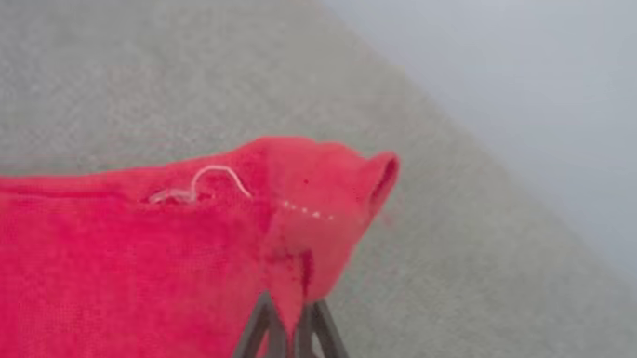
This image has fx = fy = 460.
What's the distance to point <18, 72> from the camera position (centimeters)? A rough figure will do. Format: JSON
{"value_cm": 21}
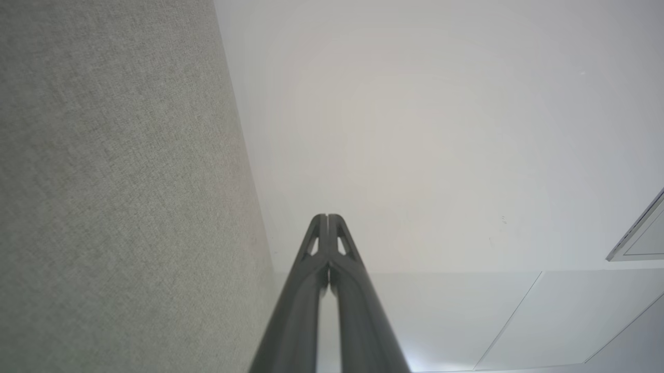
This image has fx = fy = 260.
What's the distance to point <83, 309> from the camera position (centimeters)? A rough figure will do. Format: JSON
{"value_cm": 13}
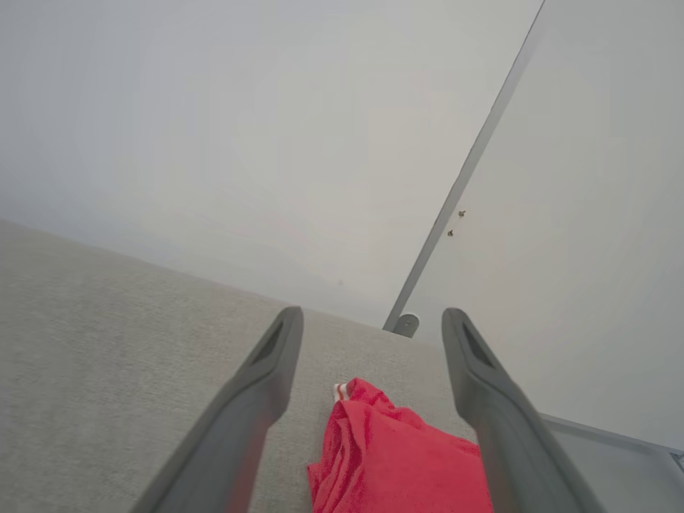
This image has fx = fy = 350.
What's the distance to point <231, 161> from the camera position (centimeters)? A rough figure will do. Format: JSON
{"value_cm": 50}
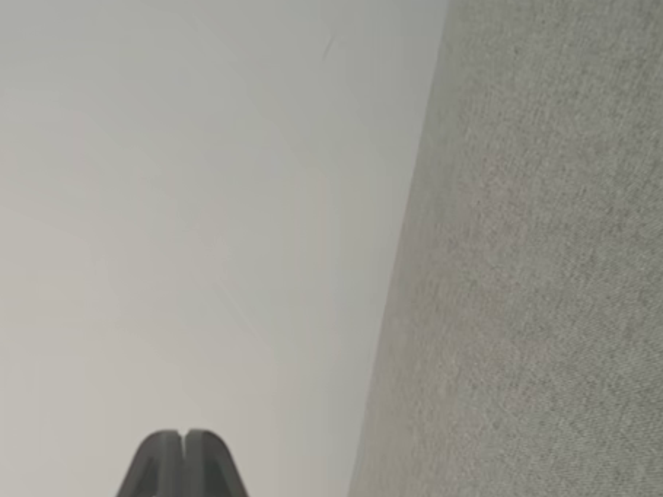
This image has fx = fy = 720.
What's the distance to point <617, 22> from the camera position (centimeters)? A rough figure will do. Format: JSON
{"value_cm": 22}
